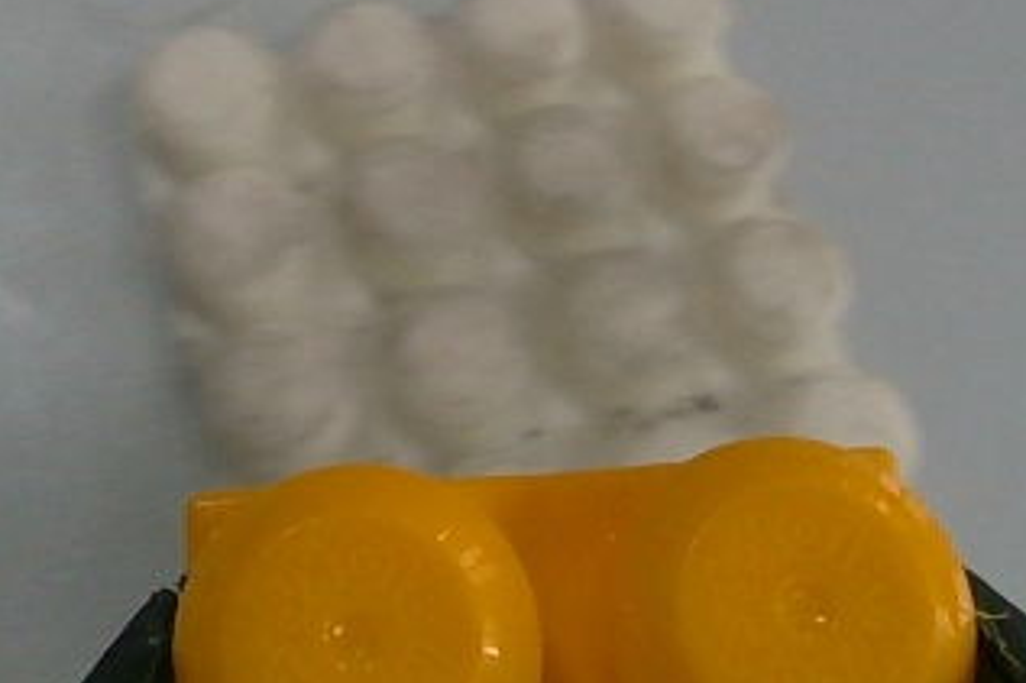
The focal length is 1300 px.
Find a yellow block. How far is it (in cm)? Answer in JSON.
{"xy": [720, 642], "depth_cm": 8.6}
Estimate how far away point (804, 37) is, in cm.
29.1
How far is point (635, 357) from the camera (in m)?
0.232
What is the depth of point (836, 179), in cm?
27.7
